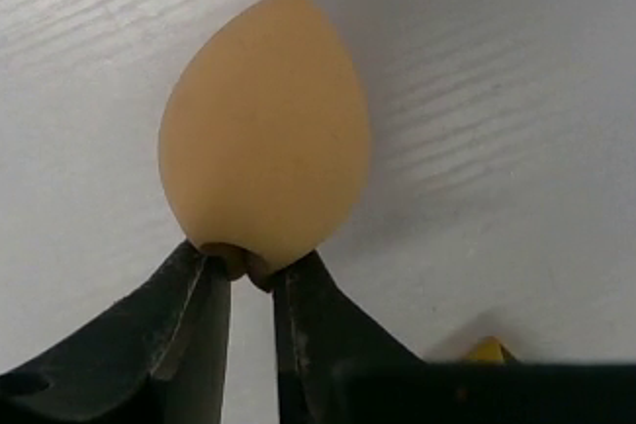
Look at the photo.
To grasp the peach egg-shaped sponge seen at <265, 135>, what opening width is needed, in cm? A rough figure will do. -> 4 centimeters.
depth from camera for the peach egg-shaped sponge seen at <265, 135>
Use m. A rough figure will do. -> 0.13 meters.
